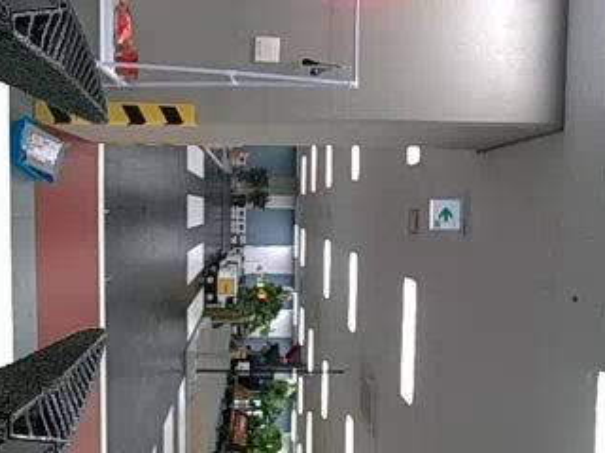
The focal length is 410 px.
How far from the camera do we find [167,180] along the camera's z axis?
5098 millimetres

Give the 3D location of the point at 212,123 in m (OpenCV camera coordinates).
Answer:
(-0.462, -0.528, 2.061)

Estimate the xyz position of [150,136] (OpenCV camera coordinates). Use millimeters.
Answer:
(-923, -545, 2406)

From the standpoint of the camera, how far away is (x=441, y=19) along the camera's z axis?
2.117 meters

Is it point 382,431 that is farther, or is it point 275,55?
point 382,431

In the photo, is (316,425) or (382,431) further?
(316,425)

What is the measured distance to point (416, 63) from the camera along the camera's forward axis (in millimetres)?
2107

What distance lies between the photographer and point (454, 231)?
337.9cm

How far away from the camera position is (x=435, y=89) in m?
2.122

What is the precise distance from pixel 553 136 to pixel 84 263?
2.981m

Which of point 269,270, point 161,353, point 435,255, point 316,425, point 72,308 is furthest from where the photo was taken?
point 269,270

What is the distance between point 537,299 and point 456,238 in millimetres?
1008

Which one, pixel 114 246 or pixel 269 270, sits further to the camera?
pixel 269 270

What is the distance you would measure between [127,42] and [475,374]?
3.058 m

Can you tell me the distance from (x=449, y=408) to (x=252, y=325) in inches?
239.94

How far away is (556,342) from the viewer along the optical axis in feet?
7.417

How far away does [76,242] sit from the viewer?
265.9 cm

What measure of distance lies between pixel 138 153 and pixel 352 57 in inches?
100.77

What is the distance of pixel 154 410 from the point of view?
4.448 m

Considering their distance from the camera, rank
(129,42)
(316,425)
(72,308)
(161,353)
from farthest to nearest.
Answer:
(316,425) → (161,353) → (72,308) → (129,42)

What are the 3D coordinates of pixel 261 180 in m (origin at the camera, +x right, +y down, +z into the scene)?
(-1.316, -1.474, 12.966)

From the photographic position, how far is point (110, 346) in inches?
123.47

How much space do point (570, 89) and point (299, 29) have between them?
140.2cm
